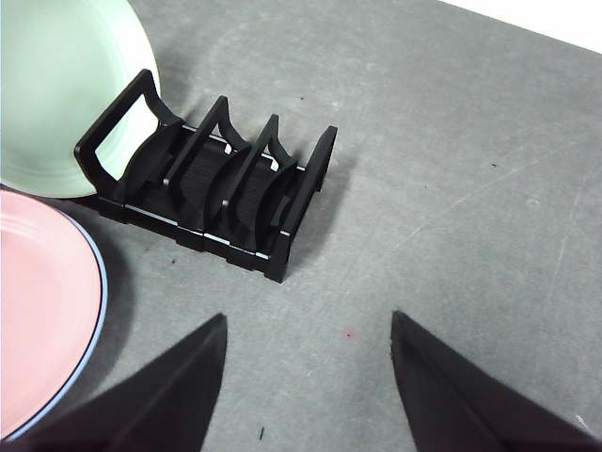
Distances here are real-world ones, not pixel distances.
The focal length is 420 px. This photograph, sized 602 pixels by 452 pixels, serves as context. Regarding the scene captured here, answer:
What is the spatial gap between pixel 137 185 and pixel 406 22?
1.446 feet

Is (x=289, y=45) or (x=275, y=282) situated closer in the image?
(x=275, y=282)

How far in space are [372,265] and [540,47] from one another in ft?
1.489

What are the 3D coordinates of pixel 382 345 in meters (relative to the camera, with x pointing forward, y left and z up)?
(0.346, -0.060, -0.098)

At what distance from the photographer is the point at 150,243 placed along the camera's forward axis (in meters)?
0.367

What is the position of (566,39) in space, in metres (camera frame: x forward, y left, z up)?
(0.623, -0.379, 0.272)

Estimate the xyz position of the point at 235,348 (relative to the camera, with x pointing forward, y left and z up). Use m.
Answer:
(0.329, 0.056, -0.096)

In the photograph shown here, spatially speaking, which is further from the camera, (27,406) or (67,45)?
(67,45)

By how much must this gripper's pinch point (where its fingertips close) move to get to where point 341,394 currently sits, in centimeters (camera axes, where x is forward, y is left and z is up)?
(19.9, -2.4, -9.9)

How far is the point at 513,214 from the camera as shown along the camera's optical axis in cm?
43.7

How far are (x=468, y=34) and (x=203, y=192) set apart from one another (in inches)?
17.87

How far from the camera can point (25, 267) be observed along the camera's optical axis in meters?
0.334

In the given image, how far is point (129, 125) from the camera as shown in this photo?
38.4 centimetres

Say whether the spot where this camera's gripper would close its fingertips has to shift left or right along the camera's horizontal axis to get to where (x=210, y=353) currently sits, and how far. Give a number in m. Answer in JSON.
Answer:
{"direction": "left", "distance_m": 0.025}

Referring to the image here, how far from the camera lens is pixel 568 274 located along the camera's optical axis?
0.406 meters

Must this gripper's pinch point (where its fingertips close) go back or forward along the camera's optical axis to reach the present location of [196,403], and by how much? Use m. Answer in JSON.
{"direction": "back", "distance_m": 0.027}

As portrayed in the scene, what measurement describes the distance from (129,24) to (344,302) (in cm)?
31.2

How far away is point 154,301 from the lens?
34.0 centimetres

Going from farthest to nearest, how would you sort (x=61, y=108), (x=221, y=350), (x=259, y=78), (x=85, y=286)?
(x=259, y=78), (x=61, y=108), (x=85, y=286), (x=221, y=350)

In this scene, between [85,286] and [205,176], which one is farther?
[205,176]

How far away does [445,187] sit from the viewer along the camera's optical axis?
44.4 centimetres

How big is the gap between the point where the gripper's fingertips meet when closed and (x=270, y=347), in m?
0.223

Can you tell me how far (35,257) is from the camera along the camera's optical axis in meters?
0.339

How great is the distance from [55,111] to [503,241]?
42.1 centimetres

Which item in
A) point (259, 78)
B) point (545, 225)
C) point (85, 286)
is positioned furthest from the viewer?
point (259, 78)

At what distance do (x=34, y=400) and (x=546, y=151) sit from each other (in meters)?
0.541

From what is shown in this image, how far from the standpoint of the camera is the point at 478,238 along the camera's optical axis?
415 mm
